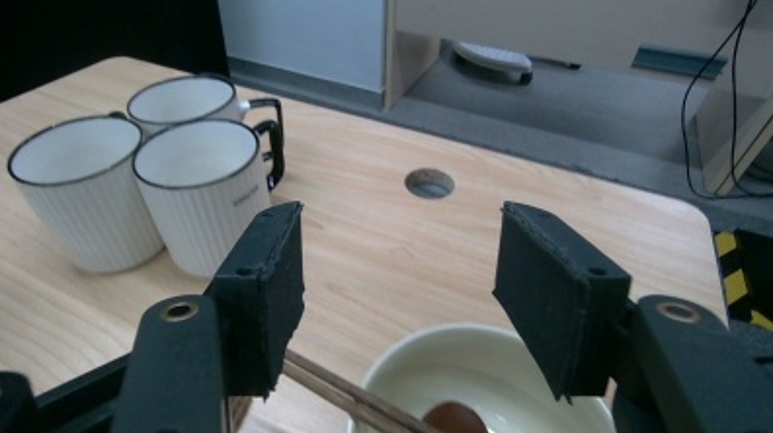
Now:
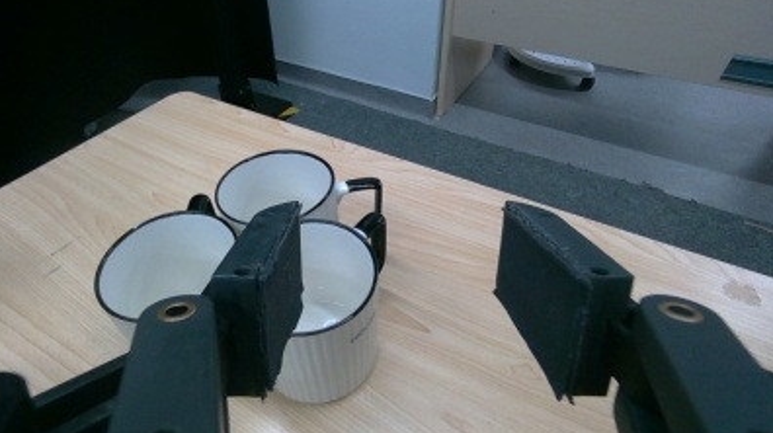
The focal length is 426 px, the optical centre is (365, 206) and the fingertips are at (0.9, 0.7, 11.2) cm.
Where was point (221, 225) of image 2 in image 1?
[130, 125]
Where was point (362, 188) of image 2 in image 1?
[263, 104]
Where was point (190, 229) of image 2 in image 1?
[102, 129]
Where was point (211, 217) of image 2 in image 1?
[122, 120]
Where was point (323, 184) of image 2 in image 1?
[224, 98]
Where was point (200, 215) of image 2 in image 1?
[111, 120]
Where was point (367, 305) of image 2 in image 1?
[247, 171]
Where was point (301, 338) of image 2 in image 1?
[185, 191]
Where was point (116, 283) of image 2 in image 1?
[28, 162]
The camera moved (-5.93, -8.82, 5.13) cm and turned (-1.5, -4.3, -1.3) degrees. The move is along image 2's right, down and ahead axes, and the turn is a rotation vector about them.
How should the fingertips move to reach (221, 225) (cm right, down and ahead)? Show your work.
Match in image 1: (130, 125)
Lens distortion: small
Corrected for the turn = (130, 125) rotated by (1.5, 4.3, 1.3) degrees = (171, 112)
Disparity in y = 112 - 225 = -113 px
Pixels from centre = 112 - 206 = -94 px
Depth = (focal length * move down - pixels from centre * move ahead) / disparity = (426 * (-8.82) - (-94) * 5.13) / (-113) = (-3757.32 - (-482.22)) / (-113) = -3275.1 / (-113) = 29.0 cm
Right of the camera = (x - centre x) * depth / focal length = (221 - 365) * 29.0 / 426 = -9.8 cm
Down from the camera = (y - centre y) * depth / focal length = (225 - 206) * 29.0 / 426 = 1.3 cm
Offset = (right, down, depth) - fingertips = (-9.8, 1.3, 29.0) - (0.9, 0.7, 11.2) = (-10.7, 0.6, 17.8) cm
Between the fingers? no
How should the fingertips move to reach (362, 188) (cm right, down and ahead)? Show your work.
Match in image 1: (263, 104)
Lens distortion: small
Corrected for the turn = (263, 104) rotated by (1.5, 4.3, 1.3) degrees = (298, 92)
Disparity in y = 92 - 188 = -96 px
Pixels from centre = 92 - 206 = -114 px
Depth = (focal length * move down - pixels from centre * move ahead) / disparity = (426 * (-8.82) - (-114) * 5.13) / (-96) = (-3757.32 - (-584.82)) / (-96) = -3172.5 / (-96) = 33.0 cm
Right of the camera = (x - centre x) * depth / focal length = (362 - 365) * 33.0 / 426 = -0.2 cm
Down from the camera = (y - centre y) * depth / focal length = (188 - 206) * 33.0 / 426 = -1.4 cm
Offset = (right, down, depth) - fingertips = (-0.2, -1.4, 33.0) - (0.9, 0.7, 11.2) = (-1.1, -2.1, 21.8) cm
Between the fingers? no
